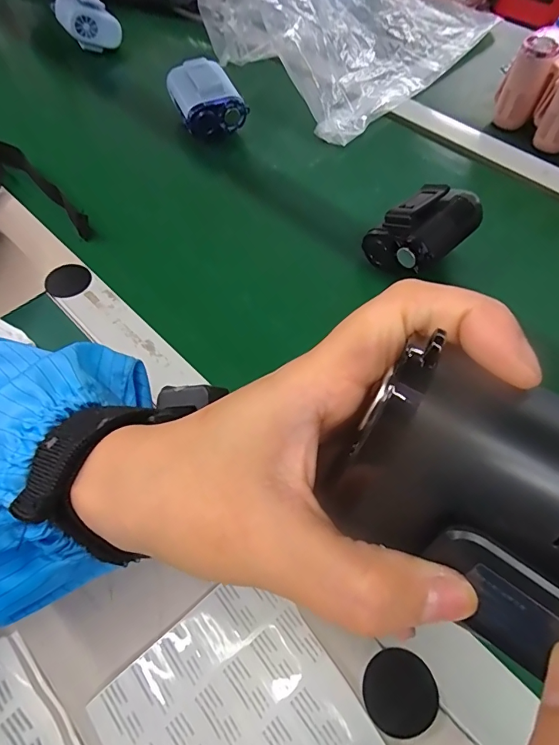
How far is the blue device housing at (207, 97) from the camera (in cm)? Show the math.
Edges: (186, 60), (228, 134)
True span ≈ 9.6 cm
Span in pixels = √((228 - 186)² + (134 - 60)²) = 85 px
Focal length ≈ 430 px
Distance = focal length · true span / span in pixels = 430 · 9.6 / 85 = 48.6 cm
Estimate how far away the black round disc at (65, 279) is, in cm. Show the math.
Edges: (44, 281), (91, 281)
True span ≈ 4.0 cm
Span in pixels = 91 - 44 = 47 px
Distance = focal length · true span / span in pixels = 430 · 4.0 / 47 = 36.6 cm
